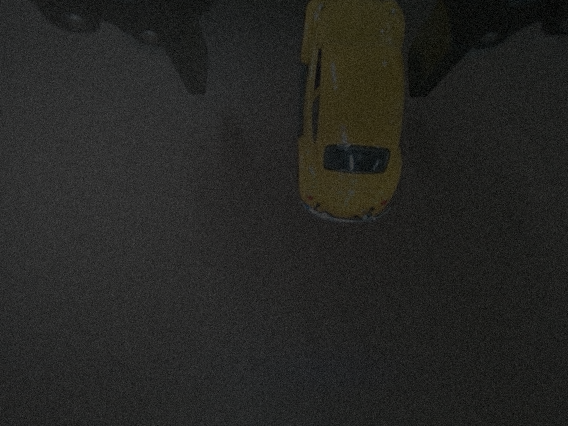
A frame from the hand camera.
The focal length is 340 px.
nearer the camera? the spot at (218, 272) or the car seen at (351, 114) The car seen at (351, 114).
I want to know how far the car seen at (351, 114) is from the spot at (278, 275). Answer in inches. 3.1 inches.
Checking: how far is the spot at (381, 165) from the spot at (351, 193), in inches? 0.6 inches.
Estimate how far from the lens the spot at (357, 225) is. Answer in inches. 6.5 inches.
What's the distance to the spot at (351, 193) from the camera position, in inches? 5.5 inches.
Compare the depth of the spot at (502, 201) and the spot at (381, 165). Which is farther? The spot at (502, 201).
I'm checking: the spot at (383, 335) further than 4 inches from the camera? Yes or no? Yes.
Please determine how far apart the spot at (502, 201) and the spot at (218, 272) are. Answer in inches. 5.6 inches.
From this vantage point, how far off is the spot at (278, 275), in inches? 6.3 inches.
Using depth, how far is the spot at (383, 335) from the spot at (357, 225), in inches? 2.0 inches.
